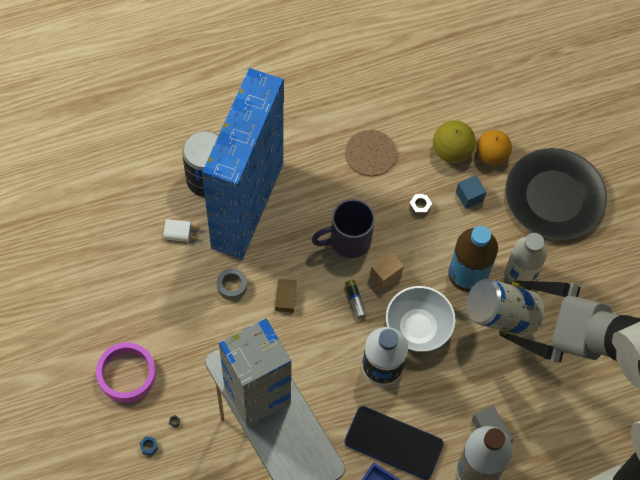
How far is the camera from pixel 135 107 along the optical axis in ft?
7.682

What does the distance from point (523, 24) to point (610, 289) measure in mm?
536

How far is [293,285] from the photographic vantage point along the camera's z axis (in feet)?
7.187

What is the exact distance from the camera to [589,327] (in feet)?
6.334

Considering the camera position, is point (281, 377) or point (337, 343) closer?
point (281, 377)

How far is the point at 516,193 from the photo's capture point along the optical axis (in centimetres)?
227.9

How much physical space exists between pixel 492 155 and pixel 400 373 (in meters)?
0.422

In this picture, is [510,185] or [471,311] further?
[510,185]

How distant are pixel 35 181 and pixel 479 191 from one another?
0.761m

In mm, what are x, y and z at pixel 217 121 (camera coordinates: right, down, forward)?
(-181, -209, 2334)

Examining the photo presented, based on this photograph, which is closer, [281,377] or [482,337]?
[281,377]

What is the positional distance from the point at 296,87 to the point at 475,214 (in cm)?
39.6

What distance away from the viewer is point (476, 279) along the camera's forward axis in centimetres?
216.4

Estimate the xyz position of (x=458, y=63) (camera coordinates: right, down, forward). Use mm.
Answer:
(251, -319, 2397)

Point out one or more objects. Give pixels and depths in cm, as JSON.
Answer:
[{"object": "nut", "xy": [420, 210], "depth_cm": 225.5}, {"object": "phone", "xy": [394, 442], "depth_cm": 209.6}]

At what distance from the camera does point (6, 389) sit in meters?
2.123

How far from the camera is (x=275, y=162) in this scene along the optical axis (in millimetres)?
2220

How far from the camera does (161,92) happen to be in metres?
2.356
